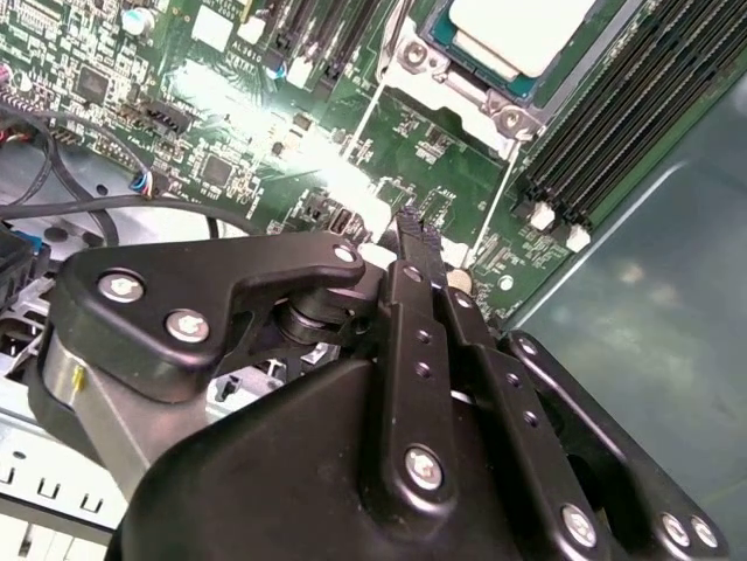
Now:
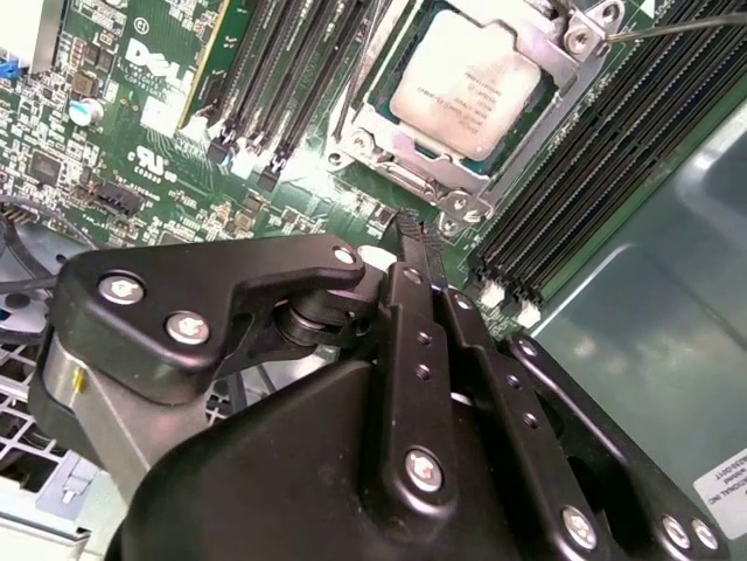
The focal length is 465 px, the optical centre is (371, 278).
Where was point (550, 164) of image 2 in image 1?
[605, 78]
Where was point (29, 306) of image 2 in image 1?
[68, 241]
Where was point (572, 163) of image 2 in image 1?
[627, 77]
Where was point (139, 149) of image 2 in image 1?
[188, 63]
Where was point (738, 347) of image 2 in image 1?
out of view
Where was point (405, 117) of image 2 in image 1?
[463, 26]
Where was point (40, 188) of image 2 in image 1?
[86, 107]
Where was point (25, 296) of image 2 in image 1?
[62, 231]
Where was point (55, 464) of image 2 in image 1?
hidden
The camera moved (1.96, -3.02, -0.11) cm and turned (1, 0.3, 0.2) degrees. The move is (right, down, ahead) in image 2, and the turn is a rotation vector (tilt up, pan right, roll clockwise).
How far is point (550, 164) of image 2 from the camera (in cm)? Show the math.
In image 1: (605, 78)
Lens distortion: small
Corrected for the turn = (605, 78) rotated by (-1, -0.3, -0.2) degrees = (600, 87)
Shift in y = 87 − 164 = -77 px
Pixels from centre = 87 − 278 = -191 px
Depth = (focal length × move down − pixels from centre × move ahead) ÷ shift = (465 × (-3.02) − (-191) × (-0.11)) ÷ (-77) = (-1404.3 − 21.01) ÷ (-77) = -1425.31 ÷ (-77) = 18.5 cm
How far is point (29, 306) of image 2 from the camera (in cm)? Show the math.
In image 1: (68, 241)
Lens distortion: small
Corrected for the turn = (68, 241) rotated by (-1, -0.3, -0.2) degrees = (65, 250)
Shift in y = 250 − 306 = -56 px
Pixels from centre = 250 − 278 = -28 px
Depth = (focal length × move down − pixels from centre × move ahead) ÷ shift = (465 × (-3.02) − (-28) × (-0.11)) ÷ (-56) = (-1404.3 − 3.08) ÷ (-56) = -1407.38 ÷ (-56) = 25.1 cm
